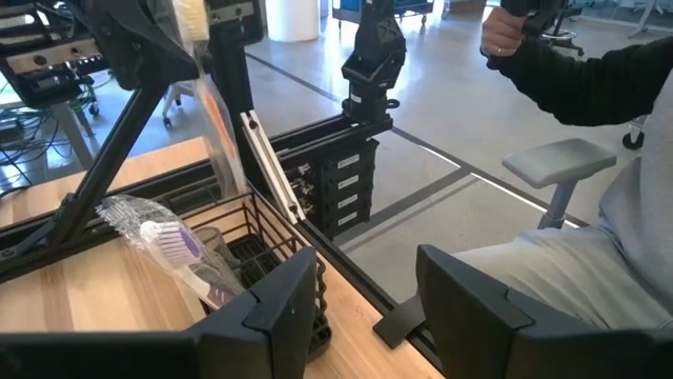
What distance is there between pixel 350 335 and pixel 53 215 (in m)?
0.378

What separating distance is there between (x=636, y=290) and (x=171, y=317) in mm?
653

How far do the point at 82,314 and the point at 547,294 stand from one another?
621mm

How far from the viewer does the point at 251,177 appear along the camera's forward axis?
0.458 m

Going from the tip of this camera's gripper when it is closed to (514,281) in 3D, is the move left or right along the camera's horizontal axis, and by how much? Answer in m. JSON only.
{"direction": "right", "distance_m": 0.281}

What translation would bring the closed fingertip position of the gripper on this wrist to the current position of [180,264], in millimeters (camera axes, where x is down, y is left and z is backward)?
(13, 81, -42)

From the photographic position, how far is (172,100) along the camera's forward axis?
111.92 inches

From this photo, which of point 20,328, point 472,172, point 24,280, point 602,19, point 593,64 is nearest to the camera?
point 20,328

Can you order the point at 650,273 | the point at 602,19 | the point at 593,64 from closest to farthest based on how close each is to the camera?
the point at 650,273
the point at 593,64
the point at 602,19

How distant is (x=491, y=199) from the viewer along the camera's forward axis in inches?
71.96

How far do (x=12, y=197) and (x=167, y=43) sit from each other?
1.447 ft

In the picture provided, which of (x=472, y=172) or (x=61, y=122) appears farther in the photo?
(x=472, y=172)

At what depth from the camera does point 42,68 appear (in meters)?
0.218

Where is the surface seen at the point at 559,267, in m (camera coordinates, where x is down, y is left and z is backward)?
(0.126, -0.371, -0.566)

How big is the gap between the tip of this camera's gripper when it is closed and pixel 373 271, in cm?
136.9

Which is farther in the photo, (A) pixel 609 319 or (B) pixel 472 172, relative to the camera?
(B) pixel 472 172

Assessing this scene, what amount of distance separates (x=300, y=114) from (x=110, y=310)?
239.3 centimetres

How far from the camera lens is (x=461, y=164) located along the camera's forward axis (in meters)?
2.107

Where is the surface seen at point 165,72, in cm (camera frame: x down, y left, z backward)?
(-7.8, 11.2, -21.9)

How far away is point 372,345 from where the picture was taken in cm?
29.2

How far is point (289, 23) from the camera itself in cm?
405.0

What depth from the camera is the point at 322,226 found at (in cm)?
61.5

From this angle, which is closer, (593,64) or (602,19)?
(593,64)

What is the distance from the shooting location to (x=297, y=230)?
407 mm

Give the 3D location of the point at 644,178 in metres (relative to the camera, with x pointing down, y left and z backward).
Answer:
(-0.021, -0.461, -0.509)

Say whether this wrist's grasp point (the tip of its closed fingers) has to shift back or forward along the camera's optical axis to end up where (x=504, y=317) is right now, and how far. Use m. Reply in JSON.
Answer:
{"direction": "back", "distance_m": 0.047}

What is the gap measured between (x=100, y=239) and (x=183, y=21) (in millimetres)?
289
